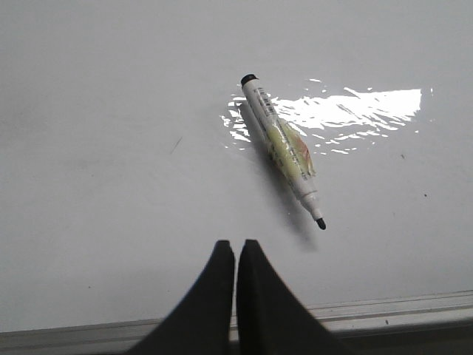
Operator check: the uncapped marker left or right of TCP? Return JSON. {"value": "right"}
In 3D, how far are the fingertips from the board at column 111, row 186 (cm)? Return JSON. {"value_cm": 18.7}
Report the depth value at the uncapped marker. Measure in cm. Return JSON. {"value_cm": 26.5}
